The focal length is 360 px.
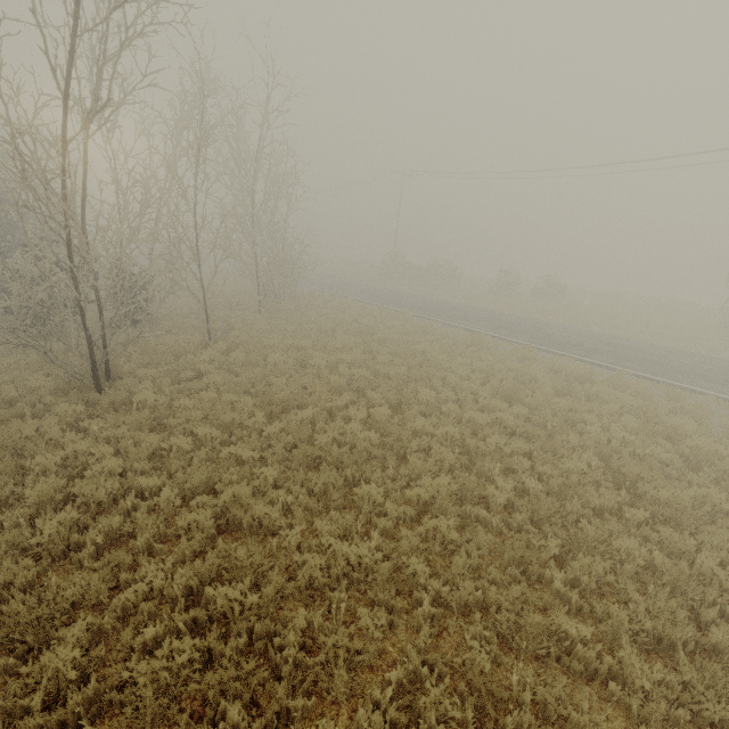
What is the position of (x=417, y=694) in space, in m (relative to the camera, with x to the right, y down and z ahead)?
(0.56, 3.51, 3.88)

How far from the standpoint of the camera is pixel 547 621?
446 cm

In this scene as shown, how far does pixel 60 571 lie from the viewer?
17.5ft

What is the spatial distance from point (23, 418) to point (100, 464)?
433 cm

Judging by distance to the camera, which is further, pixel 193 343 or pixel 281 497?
pixel 193 343

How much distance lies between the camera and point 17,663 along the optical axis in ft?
13.4

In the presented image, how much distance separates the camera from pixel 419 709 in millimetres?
3822

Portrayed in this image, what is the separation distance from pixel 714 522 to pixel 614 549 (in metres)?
2.97

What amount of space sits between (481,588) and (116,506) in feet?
20.5

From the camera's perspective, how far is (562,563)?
19.7ft

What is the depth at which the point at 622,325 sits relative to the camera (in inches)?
941

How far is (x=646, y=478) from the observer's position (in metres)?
7.55

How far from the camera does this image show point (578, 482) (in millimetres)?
7211

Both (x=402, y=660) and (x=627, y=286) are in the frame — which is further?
(x=627, y=286)

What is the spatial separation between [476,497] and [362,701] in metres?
3.96

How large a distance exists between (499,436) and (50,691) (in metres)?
8.28

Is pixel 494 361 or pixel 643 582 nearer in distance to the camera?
pixel 643 582

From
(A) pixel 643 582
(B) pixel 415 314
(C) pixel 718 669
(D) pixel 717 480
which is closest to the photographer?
(C) pixel 718 669

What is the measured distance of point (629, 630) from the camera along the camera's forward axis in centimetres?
495

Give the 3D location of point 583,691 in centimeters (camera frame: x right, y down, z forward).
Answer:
(256, 382, 425)

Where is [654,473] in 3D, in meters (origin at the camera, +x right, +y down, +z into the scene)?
(6.01, 2.25, 7.55)

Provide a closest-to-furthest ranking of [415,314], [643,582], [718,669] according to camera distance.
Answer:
[718,669] → [643,582] → [415,314]
